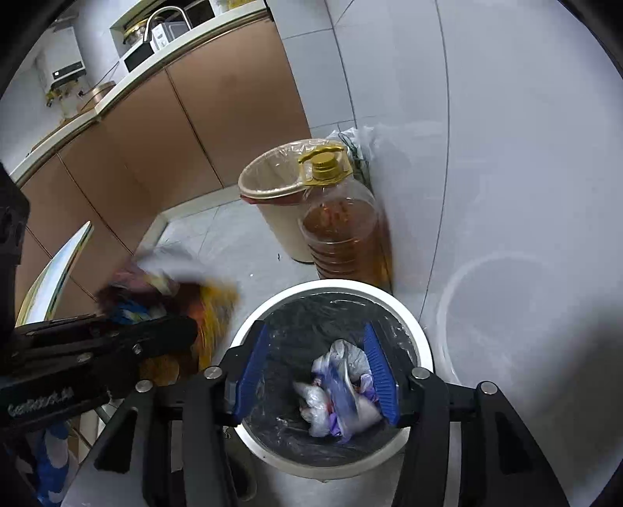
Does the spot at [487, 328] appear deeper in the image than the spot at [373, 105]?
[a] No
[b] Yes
[a] No
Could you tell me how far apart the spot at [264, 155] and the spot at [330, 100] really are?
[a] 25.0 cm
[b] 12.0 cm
[a] 25.0 cm
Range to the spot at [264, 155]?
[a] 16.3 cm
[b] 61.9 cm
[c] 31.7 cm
[b] 61.9 cm
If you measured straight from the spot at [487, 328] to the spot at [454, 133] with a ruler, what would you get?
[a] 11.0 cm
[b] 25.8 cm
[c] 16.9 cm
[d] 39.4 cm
[a] 11.0 cm
